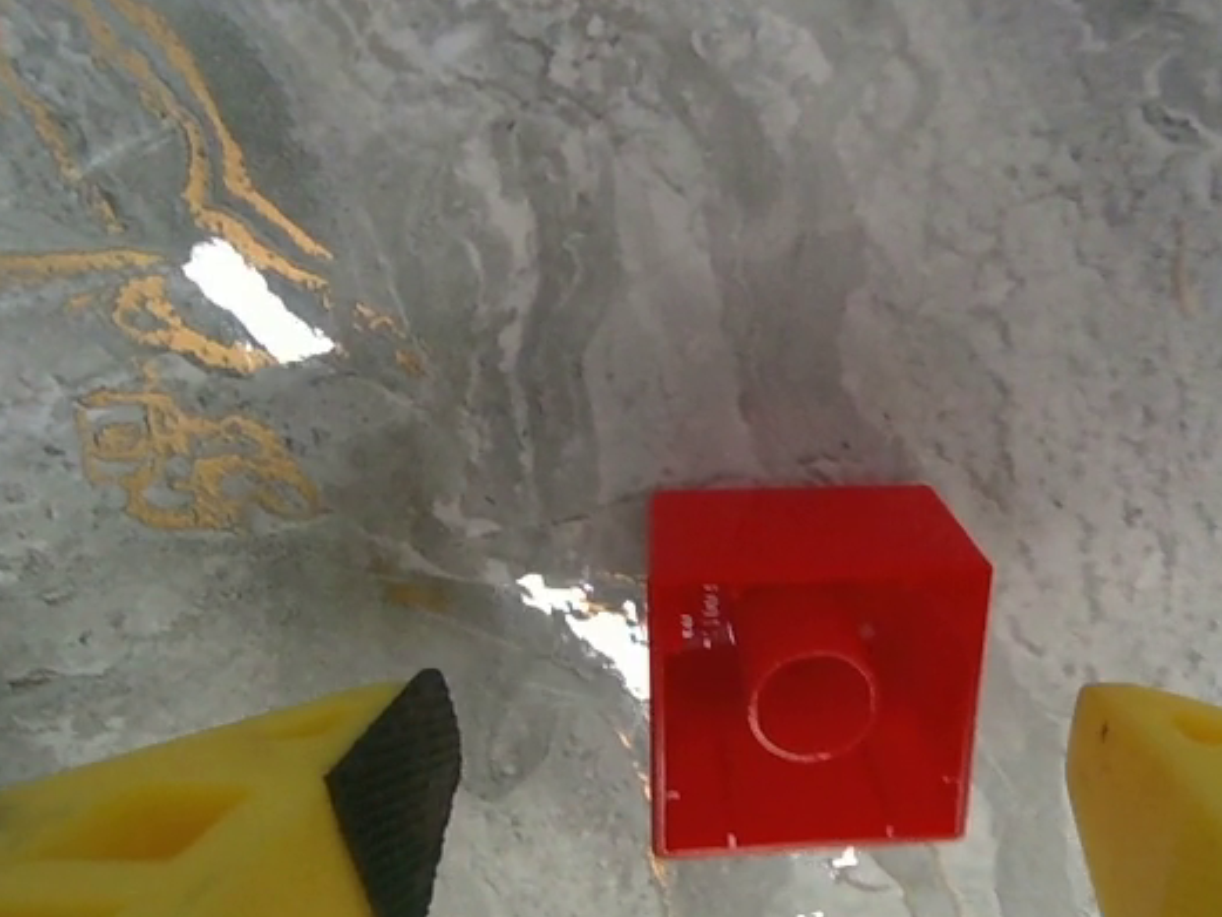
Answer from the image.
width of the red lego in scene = 3.1 centimeters
